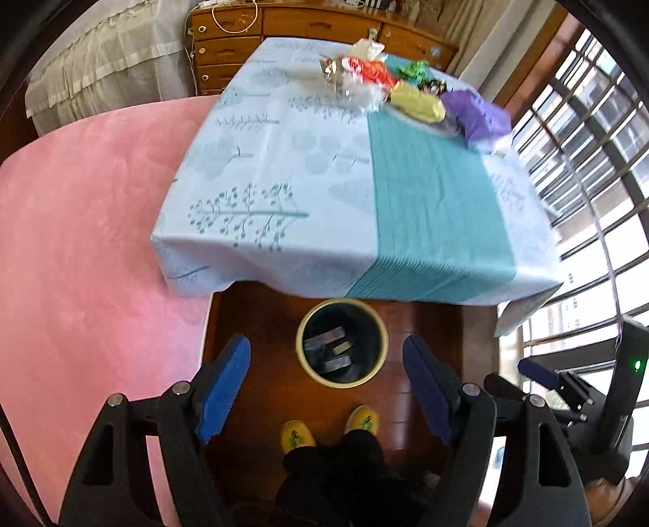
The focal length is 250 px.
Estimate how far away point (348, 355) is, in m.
0.825
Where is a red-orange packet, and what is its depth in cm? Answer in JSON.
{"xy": [375, 73], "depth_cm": 34.2}
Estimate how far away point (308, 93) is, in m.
0.341
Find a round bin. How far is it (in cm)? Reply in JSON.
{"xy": [302, 357], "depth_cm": 60.0}
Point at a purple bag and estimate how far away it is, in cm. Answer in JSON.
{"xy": [479, 113], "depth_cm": 30.2}
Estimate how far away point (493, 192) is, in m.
0.333
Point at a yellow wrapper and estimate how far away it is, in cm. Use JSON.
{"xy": [417, 103], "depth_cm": 33.0}
